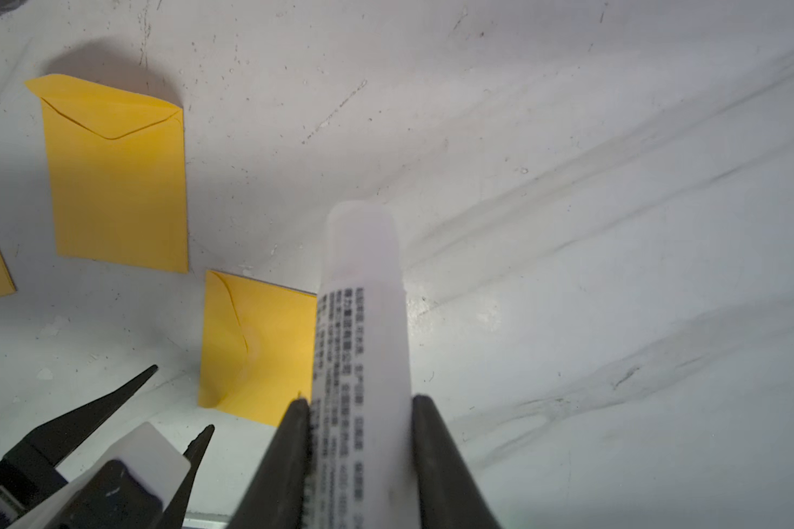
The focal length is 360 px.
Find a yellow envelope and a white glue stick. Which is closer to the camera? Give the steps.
Yellow envelope: pixel (113, 133), depth ≈ 25.4 cm
White glue stick: pixel (361, 480), depth ≈ 6.9 cm
Compare the depths: 6.9 < 25.4
Closer: white glue stick
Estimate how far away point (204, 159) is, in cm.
24.9
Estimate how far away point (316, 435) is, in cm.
7.8
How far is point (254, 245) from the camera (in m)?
0.256
